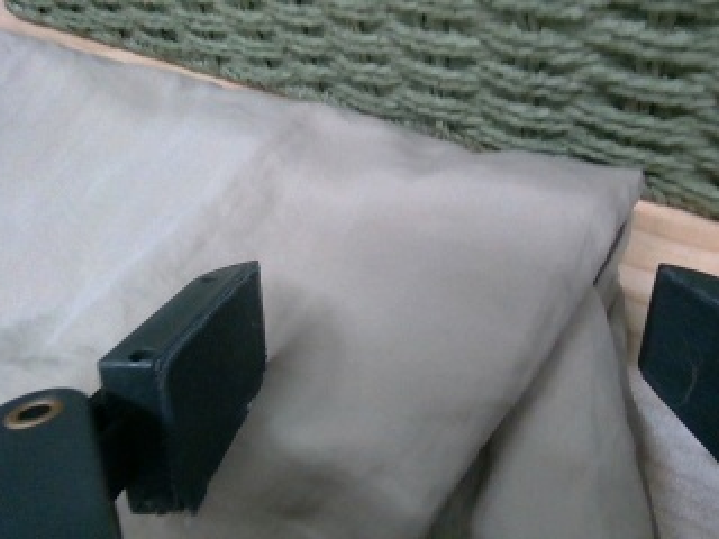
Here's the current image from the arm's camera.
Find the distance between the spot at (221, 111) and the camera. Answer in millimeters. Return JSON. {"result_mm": 159}
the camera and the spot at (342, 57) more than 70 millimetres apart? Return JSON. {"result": true}
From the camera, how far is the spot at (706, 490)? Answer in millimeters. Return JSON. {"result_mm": 91}
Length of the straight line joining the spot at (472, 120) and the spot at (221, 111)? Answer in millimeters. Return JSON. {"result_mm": 79}
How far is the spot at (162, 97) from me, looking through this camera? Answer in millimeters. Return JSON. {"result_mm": 168}
